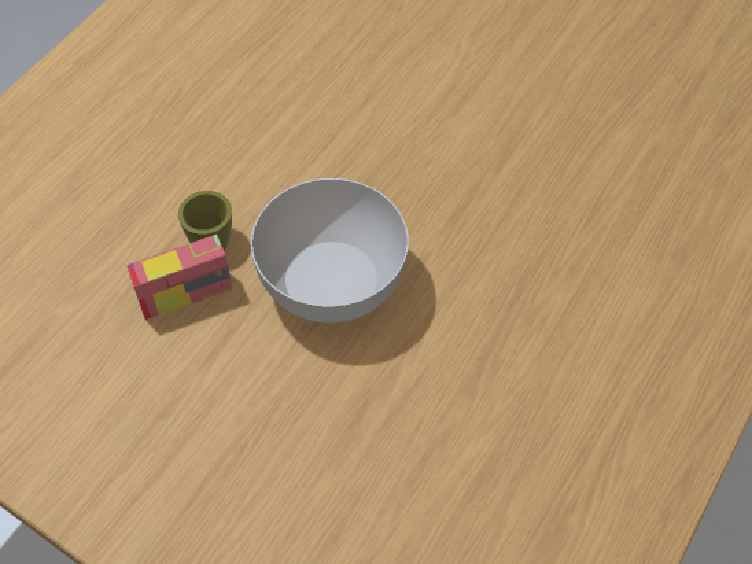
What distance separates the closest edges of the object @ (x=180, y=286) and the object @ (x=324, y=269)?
Approx. 2.7 cm.
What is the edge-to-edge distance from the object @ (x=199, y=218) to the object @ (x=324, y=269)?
Approx. 3.7 cm.
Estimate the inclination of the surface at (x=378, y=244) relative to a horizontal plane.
Approx. 54 degrees.
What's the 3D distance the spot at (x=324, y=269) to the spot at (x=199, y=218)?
Approx. 14.9 cm.
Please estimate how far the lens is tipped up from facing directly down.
Approx. 33 degrees.
